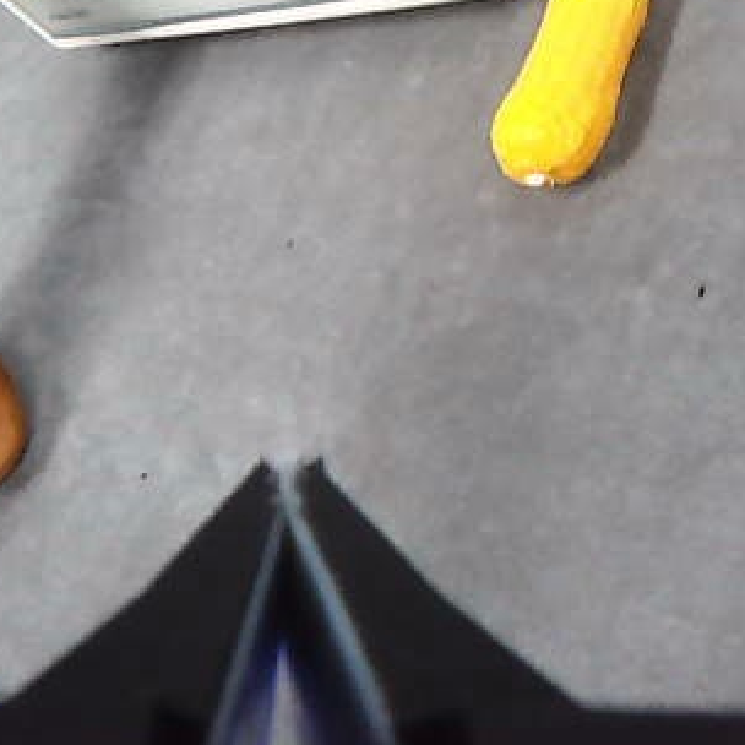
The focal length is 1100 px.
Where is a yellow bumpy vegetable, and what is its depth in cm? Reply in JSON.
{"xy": [552, 123], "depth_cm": 44.3}
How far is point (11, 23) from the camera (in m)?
0.861
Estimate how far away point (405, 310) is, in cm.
49.1
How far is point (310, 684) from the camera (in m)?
0.109
